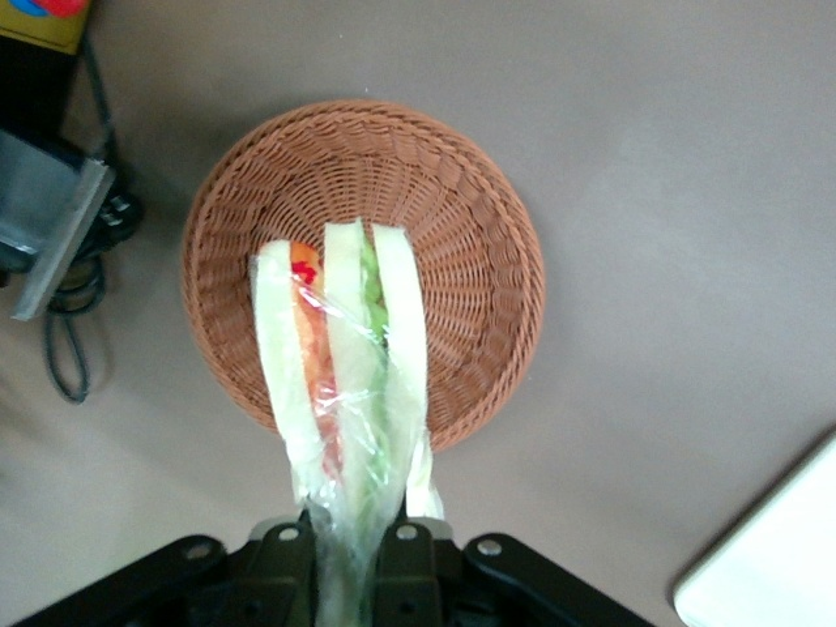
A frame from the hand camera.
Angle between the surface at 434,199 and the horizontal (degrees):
9
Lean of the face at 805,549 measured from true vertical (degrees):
89
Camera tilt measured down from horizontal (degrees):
72
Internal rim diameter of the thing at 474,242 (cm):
26.4
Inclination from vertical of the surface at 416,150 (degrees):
33
